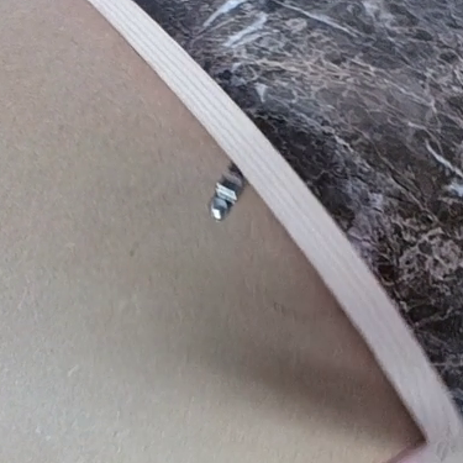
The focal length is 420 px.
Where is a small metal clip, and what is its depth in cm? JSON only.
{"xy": [231, 185], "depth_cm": 15.4}
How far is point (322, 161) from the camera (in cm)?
15.0
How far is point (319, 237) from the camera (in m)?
0.143
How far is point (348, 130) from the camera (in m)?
0.146
